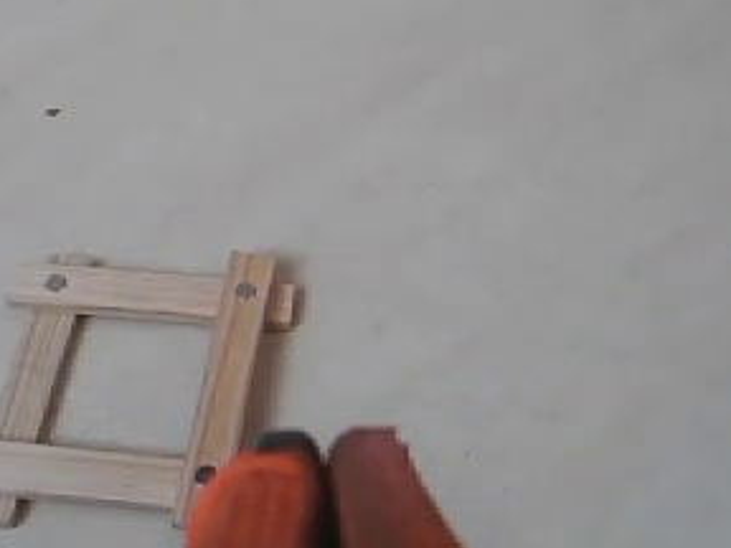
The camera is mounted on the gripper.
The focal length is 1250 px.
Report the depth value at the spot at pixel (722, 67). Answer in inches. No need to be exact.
The estimated depth of the spot at pixel (722, 67) from the camera is 22in.
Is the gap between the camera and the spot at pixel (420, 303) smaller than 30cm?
No
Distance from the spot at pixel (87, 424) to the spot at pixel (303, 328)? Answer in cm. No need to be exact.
Between the spot at pixel (303, 328) and the spot at pixel (87, 424), the distance is 9cm.
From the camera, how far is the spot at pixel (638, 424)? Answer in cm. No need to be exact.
In camera coordinates, the spot at pixel (638, 424) has a depth of 46cm.
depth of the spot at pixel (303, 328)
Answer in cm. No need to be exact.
From the lens, the spot at pixel (303, 328) is about 49cm away.
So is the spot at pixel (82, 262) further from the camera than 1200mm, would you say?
No
